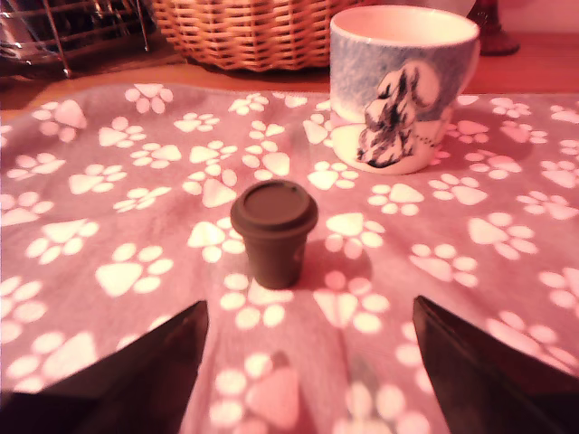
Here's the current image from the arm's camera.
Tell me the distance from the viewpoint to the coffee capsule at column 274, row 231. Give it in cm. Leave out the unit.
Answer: 15.6
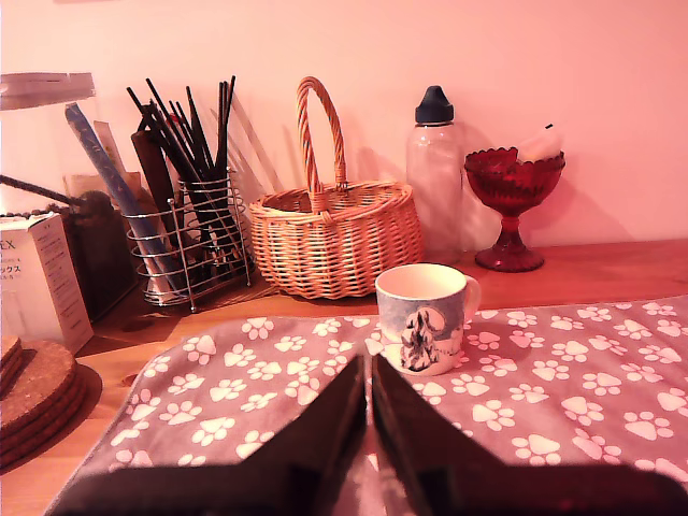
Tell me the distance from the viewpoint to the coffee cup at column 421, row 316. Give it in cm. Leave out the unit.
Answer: 39.1
